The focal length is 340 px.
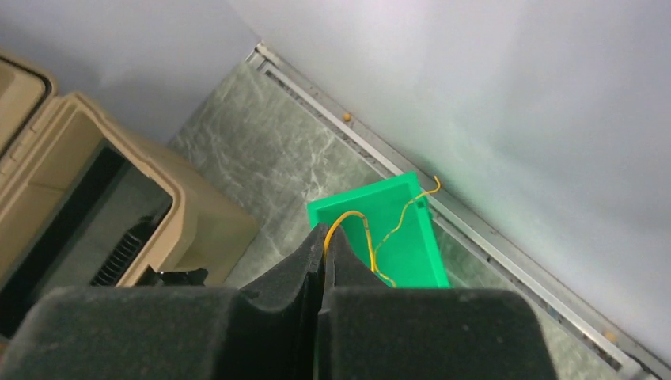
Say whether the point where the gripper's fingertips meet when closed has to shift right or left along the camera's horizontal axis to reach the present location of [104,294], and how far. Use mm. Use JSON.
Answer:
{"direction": "left", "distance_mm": 17}

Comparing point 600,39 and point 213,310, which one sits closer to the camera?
point 213,310

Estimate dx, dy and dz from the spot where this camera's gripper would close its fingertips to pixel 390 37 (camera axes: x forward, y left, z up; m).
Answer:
(0.043, -0.033, 0.103)

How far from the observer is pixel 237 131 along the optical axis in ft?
1.703

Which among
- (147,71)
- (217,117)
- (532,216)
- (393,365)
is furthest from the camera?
(217,117)

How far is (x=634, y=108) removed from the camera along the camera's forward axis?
0.108 meters

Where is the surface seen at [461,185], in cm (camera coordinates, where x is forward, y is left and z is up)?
(35.8, -12.5, 0.3)

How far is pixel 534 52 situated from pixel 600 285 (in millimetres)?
263

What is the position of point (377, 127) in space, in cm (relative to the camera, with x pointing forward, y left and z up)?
(42.4, -4.5, 7.6)

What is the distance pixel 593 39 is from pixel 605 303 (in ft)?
1.059

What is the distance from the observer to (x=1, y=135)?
0.374 metres

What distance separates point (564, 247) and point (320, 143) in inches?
12.05

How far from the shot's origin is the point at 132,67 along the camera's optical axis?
1.470 ft

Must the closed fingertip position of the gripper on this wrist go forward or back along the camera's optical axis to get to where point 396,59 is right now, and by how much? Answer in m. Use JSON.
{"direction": "forward", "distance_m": 0.061}

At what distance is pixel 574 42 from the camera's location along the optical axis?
0.104 meters

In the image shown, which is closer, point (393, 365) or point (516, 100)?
point (393, 365)

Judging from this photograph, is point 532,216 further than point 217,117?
No

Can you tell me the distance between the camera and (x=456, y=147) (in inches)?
10.47

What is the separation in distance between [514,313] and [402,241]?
1.233ft

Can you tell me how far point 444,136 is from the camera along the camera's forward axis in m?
0.265

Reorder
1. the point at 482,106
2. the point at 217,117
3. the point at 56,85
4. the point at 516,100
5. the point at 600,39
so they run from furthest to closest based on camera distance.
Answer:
the point at 217,117, the point at 56,85, the point at 482,106, the point at 516,100, the point at 600,39

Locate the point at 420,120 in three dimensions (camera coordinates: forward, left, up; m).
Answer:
(0.277, -0.064, 0.055)

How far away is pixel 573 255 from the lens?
0.277m

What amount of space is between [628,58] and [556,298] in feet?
1.133

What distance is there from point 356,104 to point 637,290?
30.9 centimetres

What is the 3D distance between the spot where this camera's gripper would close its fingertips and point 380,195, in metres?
0.214

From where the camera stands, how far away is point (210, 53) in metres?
0.508
